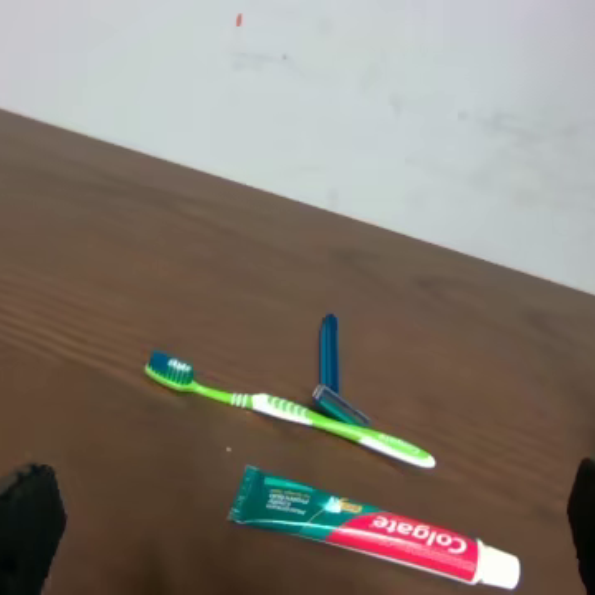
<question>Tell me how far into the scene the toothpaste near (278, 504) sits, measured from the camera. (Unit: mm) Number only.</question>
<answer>268</answer>
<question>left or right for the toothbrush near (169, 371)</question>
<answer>left</answer>
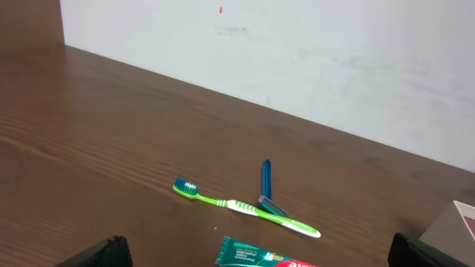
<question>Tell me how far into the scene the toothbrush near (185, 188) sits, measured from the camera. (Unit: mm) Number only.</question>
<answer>328</answer>
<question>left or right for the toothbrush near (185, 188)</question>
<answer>left</answer>
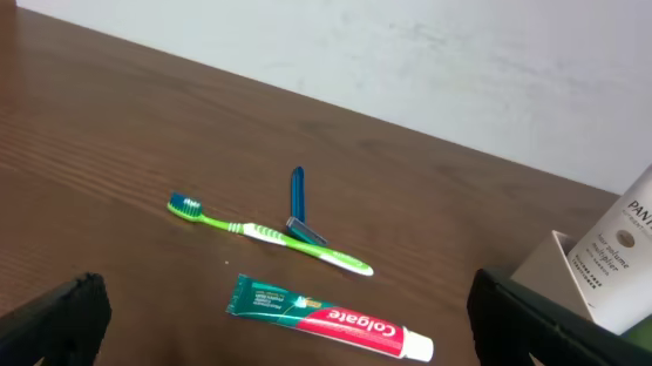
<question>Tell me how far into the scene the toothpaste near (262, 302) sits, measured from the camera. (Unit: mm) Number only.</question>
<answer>268</answer>
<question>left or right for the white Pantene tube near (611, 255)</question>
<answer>right</answer>
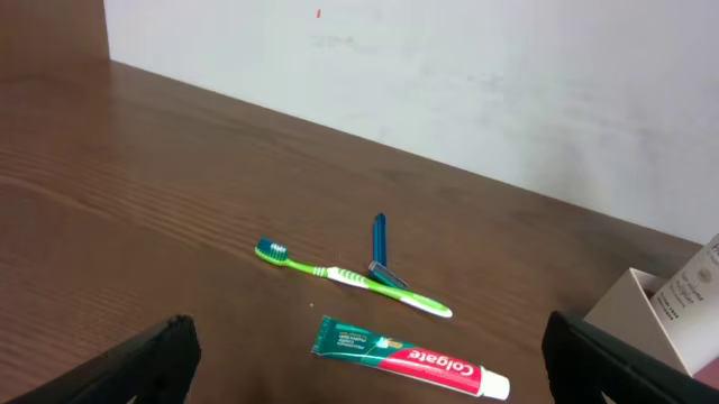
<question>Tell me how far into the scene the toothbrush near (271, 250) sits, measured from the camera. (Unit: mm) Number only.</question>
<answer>329</answer>
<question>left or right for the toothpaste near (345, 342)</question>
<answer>left</answer>
